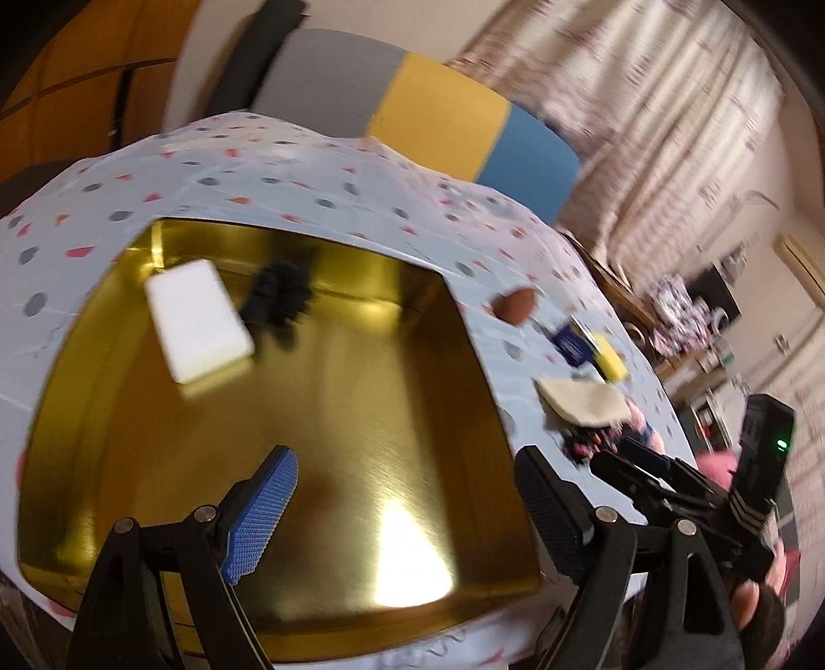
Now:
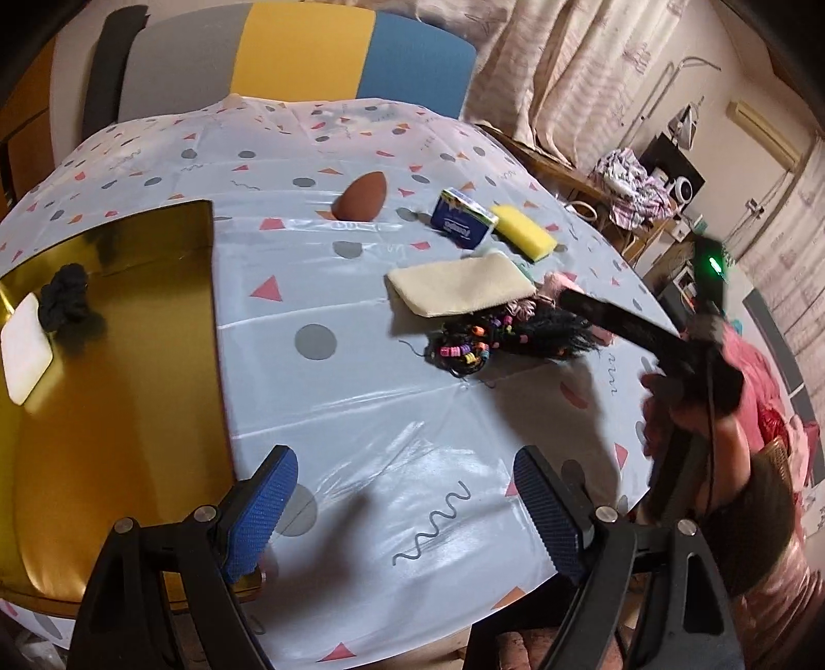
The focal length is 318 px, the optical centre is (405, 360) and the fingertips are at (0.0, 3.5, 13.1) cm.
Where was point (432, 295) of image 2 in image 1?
[573, 407]
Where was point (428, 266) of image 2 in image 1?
[565, 381]
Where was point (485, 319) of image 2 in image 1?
[601, 432]
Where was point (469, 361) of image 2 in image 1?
[589, 458]
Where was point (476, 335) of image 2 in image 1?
[595, 442]
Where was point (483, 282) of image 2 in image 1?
[604, 406]
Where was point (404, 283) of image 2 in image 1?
[553, 392]
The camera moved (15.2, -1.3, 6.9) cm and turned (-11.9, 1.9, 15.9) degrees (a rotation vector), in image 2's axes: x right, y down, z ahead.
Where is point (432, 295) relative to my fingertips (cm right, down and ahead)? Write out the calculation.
In image 1: (573, 407)
Lens distortion: too large to triangulate
Estimated depth ≈ 24.9 cm
Right of the camera = (x - centre x) × depth / focal length = (432 - 405) × 24.9 / 318 = 2.1 cm
Down from the camera = (y - centre y) × depth / focal length = (295 - 360) × 24.9 / 318 = -5.1 cm
Offset = (right, down, depth) - fingertips = (2.1, -5.1, 24.9) - (0.0, 3.5, 13.1) = (2.1, -8.6, 11.8) cm
Between the fingers? no
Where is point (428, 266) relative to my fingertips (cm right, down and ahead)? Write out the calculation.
In image 1: (565, 381)
Lens distortion: too large to triangulate
Estimated depth ≈ 28.3 cm
Right of the camera ≈ 2.2 cm
Down from the camera ≈ -8.7 cm
Offset = (right, down, depth) - fingertips = (2.2, -8.7, 28.3) - (0.0, 3.5, 13.1) = (2.2, -12.2, 15.2) cm
Between the fingers? no
